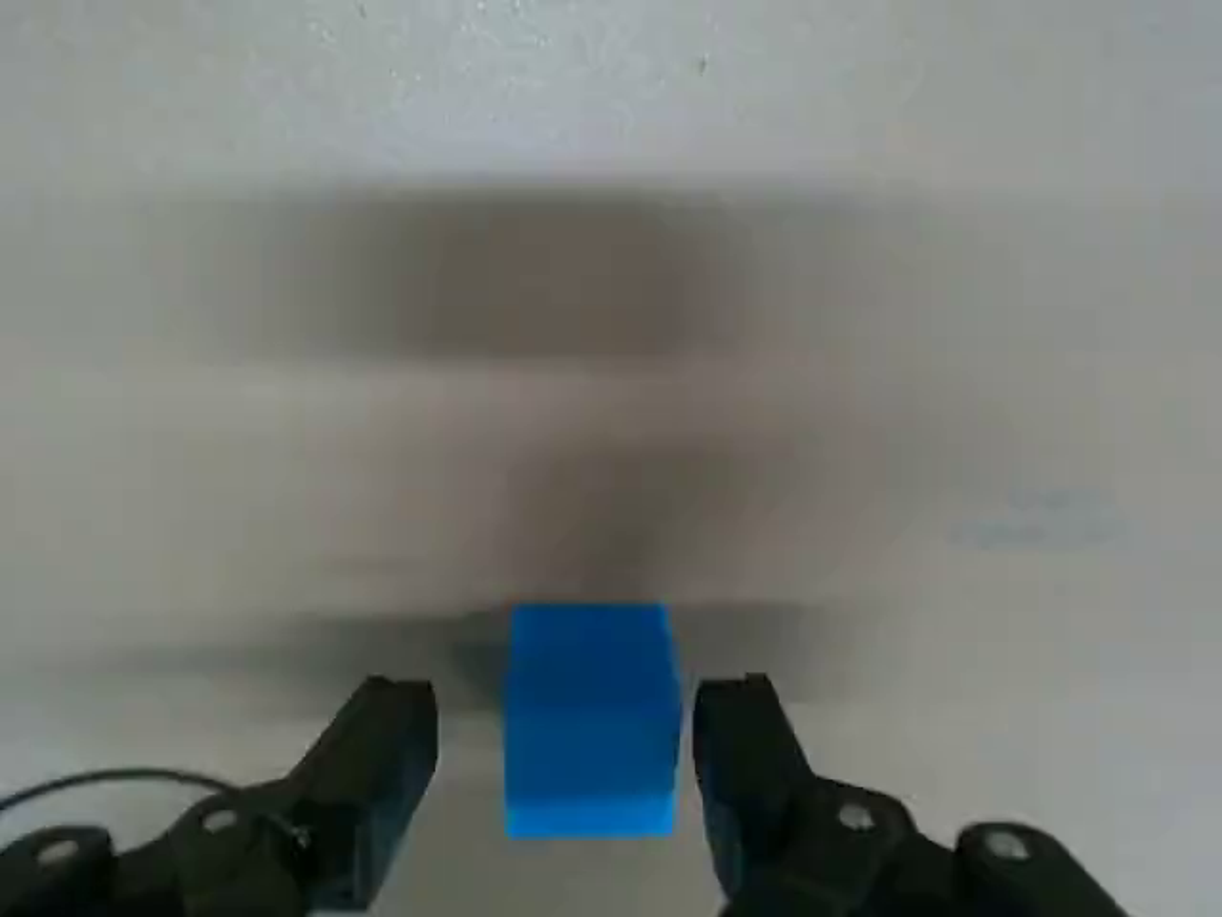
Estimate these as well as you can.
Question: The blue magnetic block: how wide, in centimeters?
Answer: 3.3

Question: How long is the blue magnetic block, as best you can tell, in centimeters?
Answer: 4.7

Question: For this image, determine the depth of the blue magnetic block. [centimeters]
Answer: 14.3

